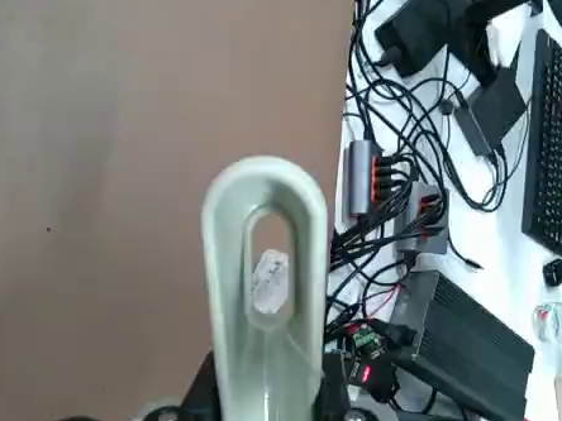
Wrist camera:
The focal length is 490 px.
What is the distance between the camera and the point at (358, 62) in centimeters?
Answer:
Close to 64.3cm.
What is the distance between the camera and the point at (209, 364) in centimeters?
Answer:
Close to 13.8cm.
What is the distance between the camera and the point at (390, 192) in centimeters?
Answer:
Close to 59.7cm.
